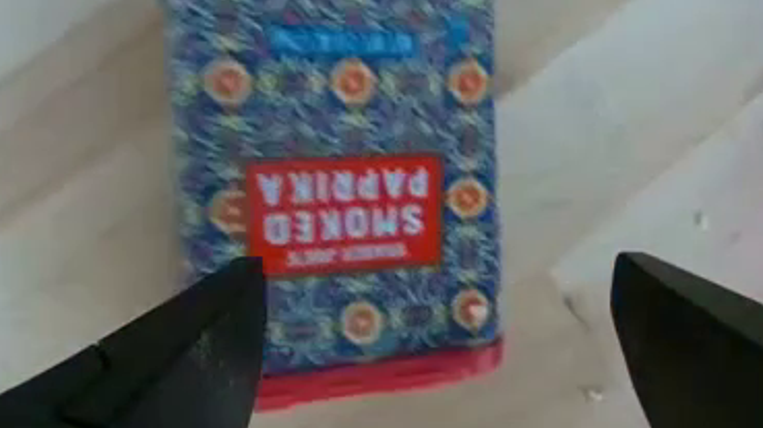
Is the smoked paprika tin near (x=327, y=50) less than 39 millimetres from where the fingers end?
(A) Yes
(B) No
(B)
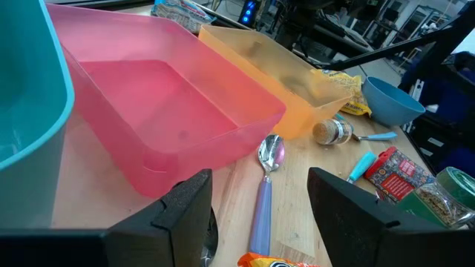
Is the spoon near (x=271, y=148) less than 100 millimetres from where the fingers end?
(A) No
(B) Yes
(A)
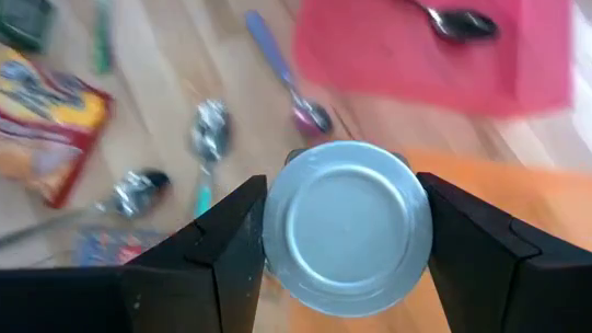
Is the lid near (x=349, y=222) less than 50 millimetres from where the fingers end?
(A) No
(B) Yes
(B)
